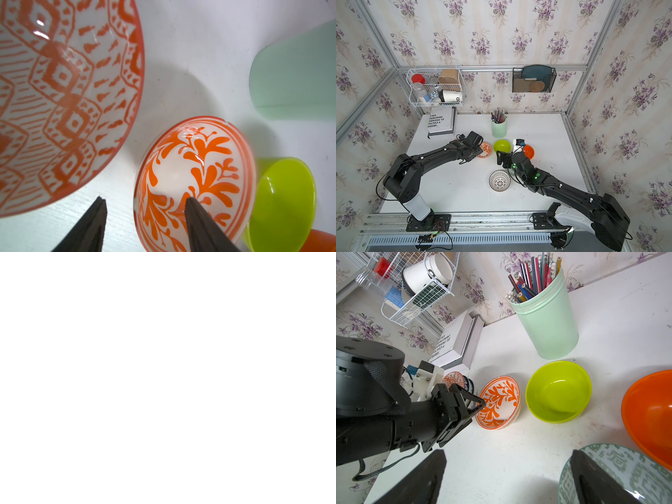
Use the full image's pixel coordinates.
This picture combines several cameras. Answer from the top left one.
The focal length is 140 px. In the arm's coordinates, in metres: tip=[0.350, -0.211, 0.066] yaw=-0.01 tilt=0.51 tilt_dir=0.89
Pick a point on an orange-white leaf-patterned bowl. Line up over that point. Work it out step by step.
Orange-white leaf-patterned bowl: at (199, 174)
Where the gripper would land: (129, 169)
Error right in the image ≈ 0.072 m
Error up in the image ≈ -0.006 m
Image right, in the arm's axes = (cos(yaw), sin(yaw)) = (cos(-0.01), sin(-0.01)) = (1.000, -0.010)
Image up, in the arm's axes = (-sin(yaw), cos(yaw)) = (0.010, 1.000)
Move = error right · image right + error up · image up = 0.072 · (1.000, -0.010) + (-0.006) · (0.010, 1.000) = (0.072, -0.007) m
Goal = tip + move = (0.350, -0.211) + (0.072, -0.007) = (0.422, -0.218) m
Distance to move = √(0.072² + (-0.007)²) = 0.072 m
Lined up before the move (within 0.02 m)? 0.072 ≥ 0.02, so no
